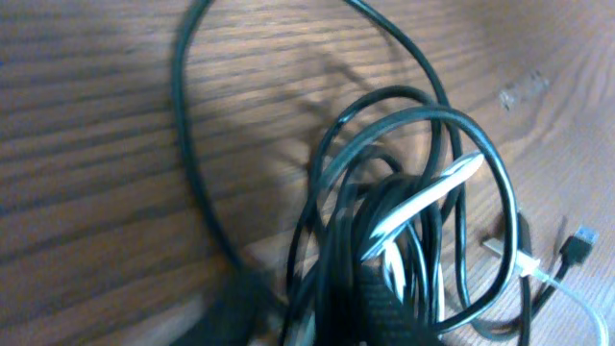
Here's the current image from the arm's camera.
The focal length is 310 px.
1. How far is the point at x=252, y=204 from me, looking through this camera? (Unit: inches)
4.7 in.
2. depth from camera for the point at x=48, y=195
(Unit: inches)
3.5 in.
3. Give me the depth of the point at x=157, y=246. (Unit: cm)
10.1 cm.
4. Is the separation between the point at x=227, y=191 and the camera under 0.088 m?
No.
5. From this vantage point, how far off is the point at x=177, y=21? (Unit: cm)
11.2 cm.
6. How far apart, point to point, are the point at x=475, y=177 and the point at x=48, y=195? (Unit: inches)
8.1 in.
